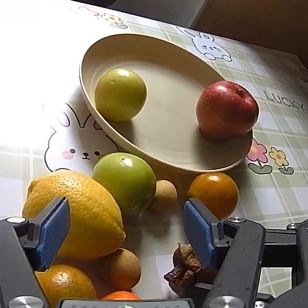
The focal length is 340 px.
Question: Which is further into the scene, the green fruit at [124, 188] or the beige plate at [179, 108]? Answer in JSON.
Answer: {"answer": "beige plate"}

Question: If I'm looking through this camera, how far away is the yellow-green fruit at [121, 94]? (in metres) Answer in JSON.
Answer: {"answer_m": 0.292}

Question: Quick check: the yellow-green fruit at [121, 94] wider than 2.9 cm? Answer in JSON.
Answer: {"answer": true}

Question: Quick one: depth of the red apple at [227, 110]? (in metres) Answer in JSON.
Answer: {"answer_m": 0.315}

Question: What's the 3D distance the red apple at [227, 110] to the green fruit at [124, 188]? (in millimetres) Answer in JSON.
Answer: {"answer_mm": 141}

